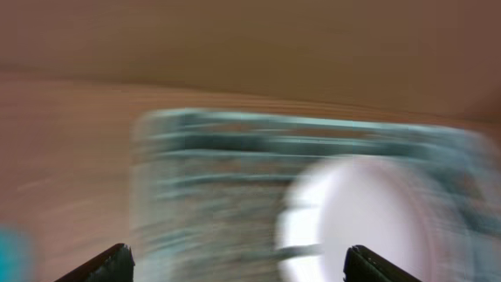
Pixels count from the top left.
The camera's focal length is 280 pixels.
1. Is the gripper going to be short of the plate seen at (372, 228) even after moving 0.4 m in the direction it points?
No
2. Which way is the plate seen at (372, 228), left or right of the gripper jaws?
Right
